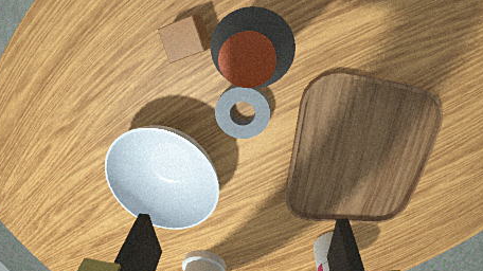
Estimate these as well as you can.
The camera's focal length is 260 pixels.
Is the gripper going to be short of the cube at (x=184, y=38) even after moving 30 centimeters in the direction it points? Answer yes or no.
No
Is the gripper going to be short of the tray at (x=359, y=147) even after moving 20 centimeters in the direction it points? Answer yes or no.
Yes
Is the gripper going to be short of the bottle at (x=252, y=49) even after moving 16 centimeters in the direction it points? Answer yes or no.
No
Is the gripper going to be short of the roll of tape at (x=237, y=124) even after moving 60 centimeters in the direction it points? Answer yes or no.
No
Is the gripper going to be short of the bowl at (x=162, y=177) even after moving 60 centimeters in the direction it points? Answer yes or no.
No
